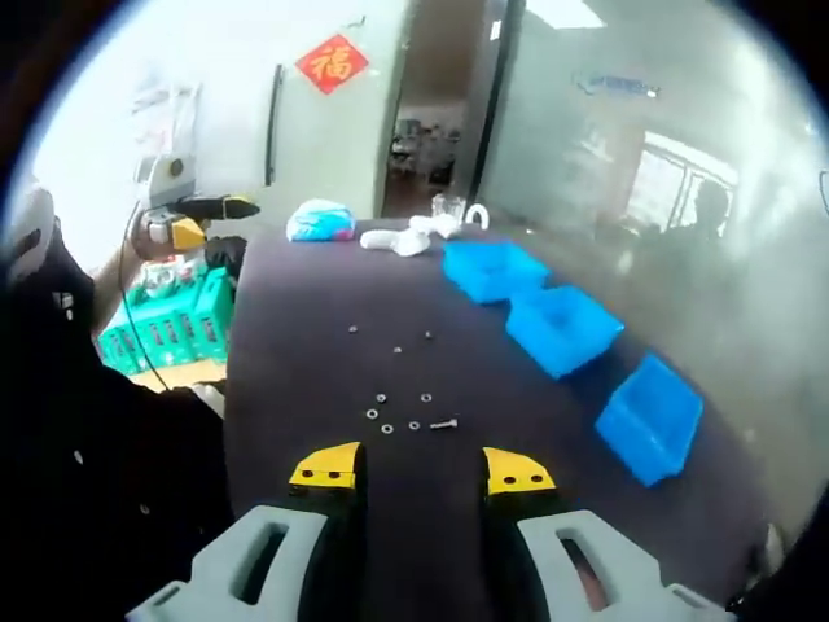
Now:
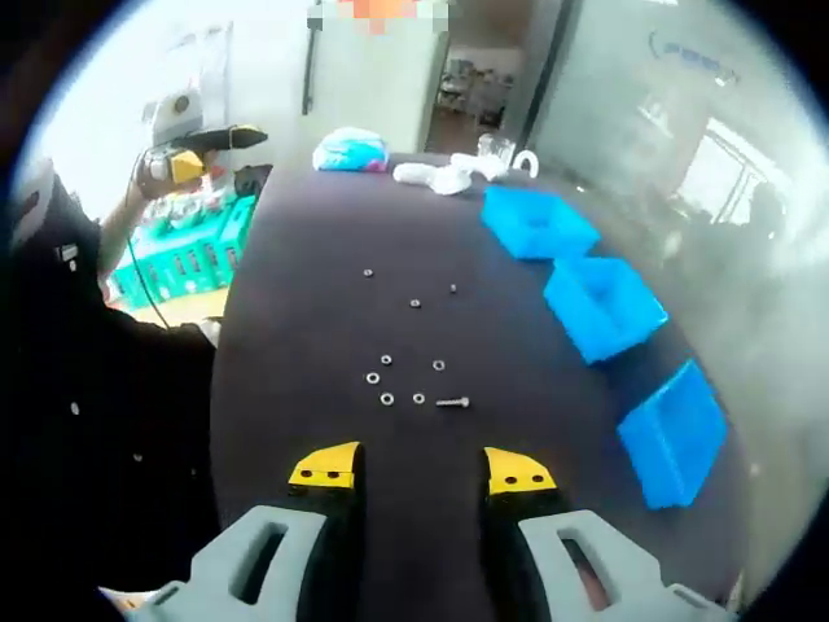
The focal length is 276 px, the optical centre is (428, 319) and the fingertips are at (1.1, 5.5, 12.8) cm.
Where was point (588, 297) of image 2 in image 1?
[546, 323]
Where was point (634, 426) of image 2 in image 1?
[609, 420]
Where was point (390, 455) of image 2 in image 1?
[393, 474]
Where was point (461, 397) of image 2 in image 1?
[450, 419]
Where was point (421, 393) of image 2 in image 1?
[416, 421]
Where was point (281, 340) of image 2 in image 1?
[285, 388]
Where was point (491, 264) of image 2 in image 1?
[457, 312]
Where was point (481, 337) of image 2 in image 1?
[458, 371]
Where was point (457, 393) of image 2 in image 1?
[446, 417]
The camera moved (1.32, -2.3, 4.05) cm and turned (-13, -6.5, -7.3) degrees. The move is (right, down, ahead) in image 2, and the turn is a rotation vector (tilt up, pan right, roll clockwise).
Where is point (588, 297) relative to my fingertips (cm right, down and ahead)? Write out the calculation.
Match in image 1: (546, 323)
Lens distortion: too large to triangulate
Depth ≈ 25.0 cm
Right of the camera ≈ 16.5 cm
Down from the camera ≈ -2.3 cm
Offset = (right, down, depth) - fingertips = (16.5, -2.3, 25.0) - (1.1, 5.5, 12.8) = (15.4, -7.8, 12.2) cm
If I closed now, would that point be between the fingertips? no
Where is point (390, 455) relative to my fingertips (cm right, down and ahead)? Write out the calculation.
Match in image 1: (393, 474)
Lens distortion: too large to triangulate
Depth ≈ 17.8 cm
Right of the camera ≈ -2.7 cm
Down from the camera ≈ 9.7 cm
Offset = (right, down, depth) - fingertips = (-2.7, 9.7, 17.8) - (1.1, 5.5, 12.8) = (-3.8, 4.2, 5.0) cm
If I closed now, would that point be between the fingertips? no
